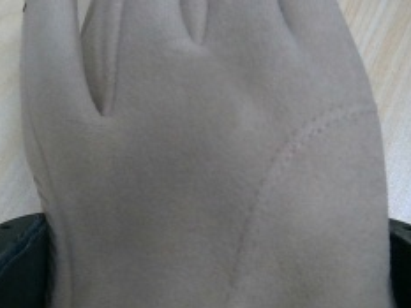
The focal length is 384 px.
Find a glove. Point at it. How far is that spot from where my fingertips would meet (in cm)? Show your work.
Where the fingertips would meet: at (200, 236), depth ≈ 11.4 cm
Glove: at (209, 176), depth ≈ 8.2 cm
Forward = object depth − fingertip depth = 8.2 − 11.4 = -3.2 cm
Right of the fingertips ≈ -0.1 cm
Down from the fingertips ≈ -1.5 cm
Distance = √(forward² + right² + down²) = √((-3.2)² + (-0.1)² + (-1.5)²) = 3.5 cm
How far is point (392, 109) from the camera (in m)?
0.124
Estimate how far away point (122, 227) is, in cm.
8.5
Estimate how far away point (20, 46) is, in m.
0.131
